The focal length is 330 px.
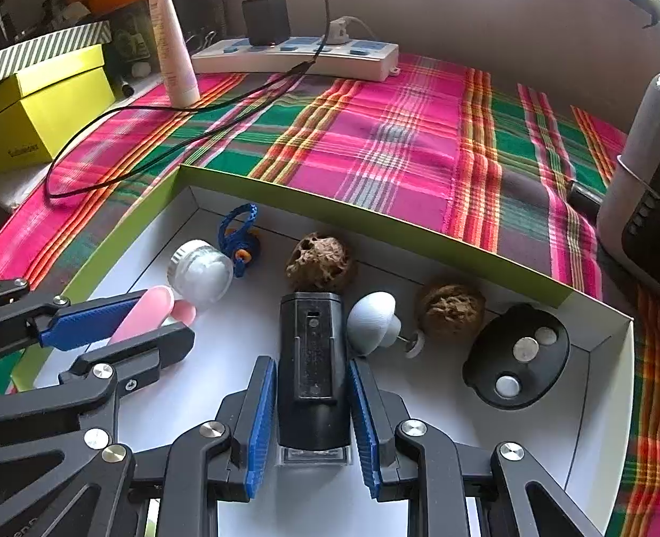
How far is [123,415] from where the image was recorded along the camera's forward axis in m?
0.12

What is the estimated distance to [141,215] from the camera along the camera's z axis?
0.488 ft

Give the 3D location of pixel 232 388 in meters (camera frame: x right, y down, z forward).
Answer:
(-0.040, 0.050, 0.126)

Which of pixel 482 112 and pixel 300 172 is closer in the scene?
pixel 300 172

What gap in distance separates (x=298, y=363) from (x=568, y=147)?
0.31m

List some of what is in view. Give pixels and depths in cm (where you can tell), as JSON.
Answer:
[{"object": "cream tube", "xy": [172, 43], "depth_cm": 23.1}, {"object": "white power strip", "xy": [295, 59], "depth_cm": 30.3}, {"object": "white jar", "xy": [199, 273], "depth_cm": 13.1}, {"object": "black oval fob", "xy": [515, 355], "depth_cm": 10.5}, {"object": "yellow box", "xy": [33, 118]}, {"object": "grey mushroom-shaped knob", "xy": [372, 321], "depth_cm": 11.7}]

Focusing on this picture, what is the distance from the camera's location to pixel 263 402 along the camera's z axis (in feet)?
0.29

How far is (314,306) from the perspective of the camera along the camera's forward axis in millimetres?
123

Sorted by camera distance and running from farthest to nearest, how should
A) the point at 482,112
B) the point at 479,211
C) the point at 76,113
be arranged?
the point at 76,113, the point at 482,112, the point at 479,211

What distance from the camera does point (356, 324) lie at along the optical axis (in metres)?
0.12

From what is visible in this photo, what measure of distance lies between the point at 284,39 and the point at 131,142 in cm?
22.1

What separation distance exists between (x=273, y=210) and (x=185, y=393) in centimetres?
9.5

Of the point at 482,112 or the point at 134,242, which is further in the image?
the point at 482,112

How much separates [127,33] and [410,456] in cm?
61.0

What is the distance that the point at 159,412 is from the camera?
118 millimetres

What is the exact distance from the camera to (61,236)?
0.19 meters

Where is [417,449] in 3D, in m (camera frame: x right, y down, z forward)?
(0.022, 0.044, 0.070)

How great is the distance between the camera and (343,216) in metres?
0.14
